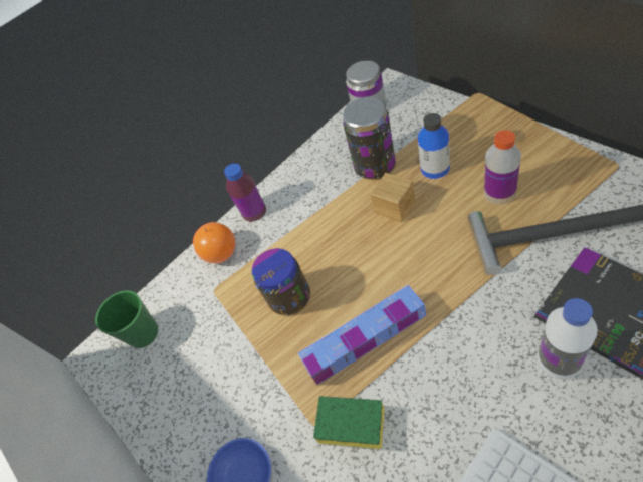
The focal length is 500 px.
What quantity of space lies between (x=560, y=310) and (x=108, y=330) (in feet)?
2.21

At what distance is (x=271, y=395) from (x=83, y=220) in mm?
2111

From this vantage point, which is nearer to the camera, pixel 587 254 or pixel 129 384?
pixel 587 254

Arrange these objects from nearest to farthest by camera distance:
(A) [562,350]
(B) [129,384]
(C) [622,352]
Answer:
(A) [562,350] → (C) [622,352] → (B) [129,384]

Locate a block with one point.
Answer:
(393, 197)

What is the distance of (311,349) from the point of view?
742mm

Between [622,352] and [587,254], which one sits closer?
[622,352]

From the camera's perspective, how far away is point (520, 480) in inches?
23.86

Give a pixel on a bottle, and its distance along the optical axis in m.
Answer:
(434, 148), 0.868 m

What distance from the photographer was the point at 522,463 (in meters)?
0.62

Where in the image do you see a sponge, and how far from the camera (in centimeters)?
(350, 422), 67.7 centimeters

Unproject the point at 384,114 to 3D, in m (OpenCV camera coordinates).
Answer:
(0.107, -0.216, 0.862)

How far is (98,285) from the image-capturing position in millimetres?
2242

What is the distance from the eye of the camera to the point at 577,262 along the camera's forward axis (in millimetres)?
760

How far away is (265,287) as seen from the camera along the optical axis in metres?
0.76

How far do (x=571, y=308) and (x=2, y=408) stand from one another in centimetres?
63.0

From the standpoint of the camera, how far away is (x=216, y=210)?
2.35 m

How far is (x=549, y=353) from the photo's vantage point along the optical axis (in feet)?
2.11

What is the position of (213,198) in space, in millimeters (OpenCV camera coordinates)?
(-515, -204, 2405)

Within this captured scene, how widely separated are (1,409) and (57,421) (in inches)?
4.67
